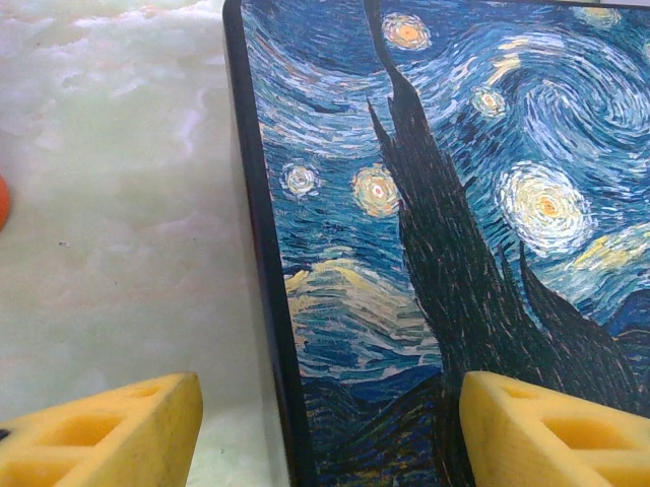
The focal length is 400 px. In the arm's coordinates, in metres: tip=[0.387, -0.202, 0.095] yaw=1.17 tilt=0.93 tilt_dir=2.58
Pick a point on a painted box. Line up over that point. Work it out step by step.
Painted box: pixel (458, 204)
Going straight down, the gripper lands at: (329, 367)
Offset right in the picture ≈ 0.035 m
Offset up in the picture ≈ 0.045 m
Picture right, in the arm's axes = (cos(yaw), sin(yaw)) = (cos(1.17), sin(1.17)) = (0.390, 0.921)
Picture up, in the arm's axes = (-sin(yaw), cos(yaw)) = (-0.921, 0.390)
Move = offset right × picture right + offset up × picture up = 0.035 × (0.390, 0.921) + 0.045 × (-0.921, 0.390) = (-0.028, 0.050) m
Goal = tip + move = (0.387, -0.202) + (-0.028, 0.050) = (0.359, -0.152) m
Distance to move = √((-0.028)² + 0.050²) = 0.057 m
Lined up to begin with (within 0.02 m)? 0.057 ≥ 0.02, so no
